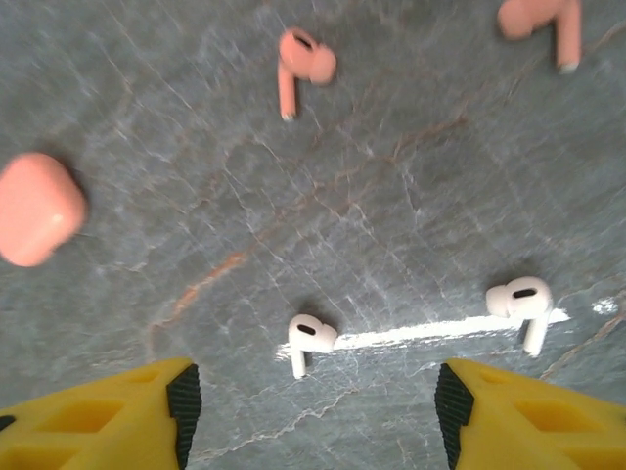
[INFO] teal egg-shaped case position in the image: teal egg-shaped case not found
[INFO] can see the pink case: true
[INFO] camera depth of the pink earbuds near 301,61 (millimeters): 142
